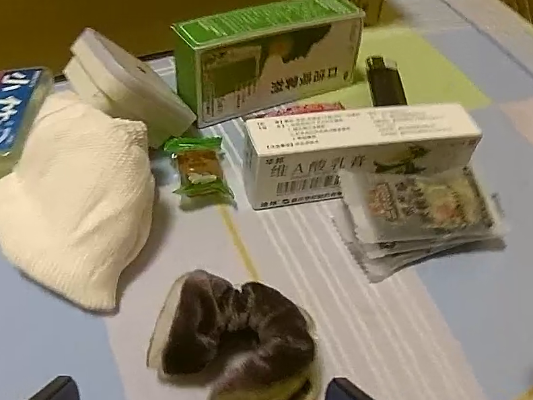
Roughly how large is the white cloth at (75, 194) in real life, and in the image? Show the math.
Real span ≈ 8.0 cm
Endpoints: (35, 282), (112, 117)
Span in the image = √((112 − 35)² + (282 − 117)²) = 182 px
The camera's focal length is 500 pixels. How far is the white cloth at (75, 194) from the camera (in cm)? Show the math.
Depth = focal length × real span / span in the image = 500 × 8.0 / 182 = 22.0 cm
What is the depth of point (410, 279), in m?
0.229
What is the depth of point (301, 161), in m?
0.227
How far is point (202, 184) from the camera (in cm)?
24.7
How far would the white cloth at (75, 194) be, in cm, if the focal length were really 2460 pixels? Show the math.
Depth = focal length × real span / span in the image = 2460 × 8.0 / 182 = 108.1 cm
